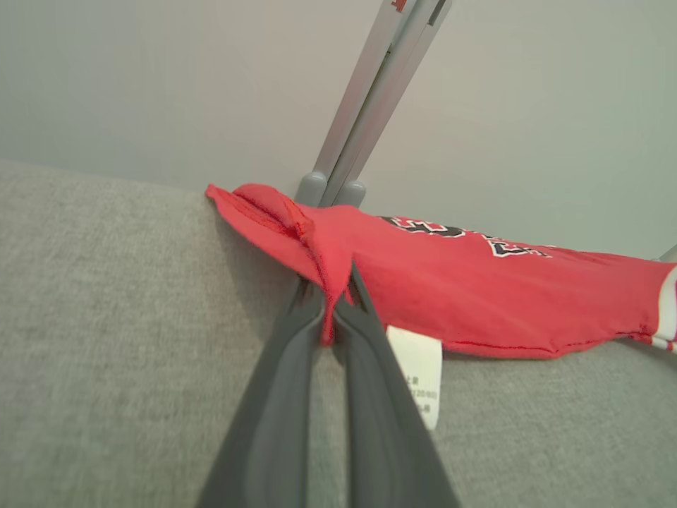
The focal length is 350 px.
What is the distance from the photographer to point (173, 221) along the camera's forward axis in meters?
0.164

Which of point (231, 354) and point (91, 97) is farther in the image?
point (91, 97)

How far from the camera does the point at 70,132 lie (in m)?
0.377

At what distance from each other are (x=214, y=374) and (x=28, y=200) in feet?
0.381

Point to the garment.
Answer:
(472, 289)

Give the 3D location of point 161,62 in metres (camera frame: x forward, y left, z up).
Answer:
(0.351, 0.191, 0.208)

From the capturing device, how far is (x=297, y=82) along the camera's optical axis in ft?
1.318

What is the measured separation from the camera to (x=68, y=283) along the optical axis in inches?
4.59

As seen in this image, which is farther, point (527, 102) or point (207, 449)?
point (527, 102)

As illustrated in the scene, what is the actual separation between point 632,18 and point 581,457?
1.832 feet

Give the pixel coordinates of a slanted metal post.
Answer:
(383, 111)

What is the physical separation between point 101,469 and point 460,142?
543 mm

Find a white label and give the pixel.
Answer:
[418,374]

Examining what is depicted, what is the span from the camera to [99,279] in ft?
0.405

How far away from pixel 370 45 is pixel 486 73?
6.53 inches

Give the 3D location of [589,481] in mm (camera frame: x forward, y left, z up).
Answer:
(146, -103, -94)

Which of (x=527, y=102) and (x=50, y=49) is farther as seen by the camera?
(x=527, y=102)

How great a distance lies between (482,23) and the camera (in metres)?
0.405

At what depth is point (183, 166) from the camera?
440 mm

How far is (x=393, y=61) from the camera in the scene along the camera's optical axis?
0.415 m
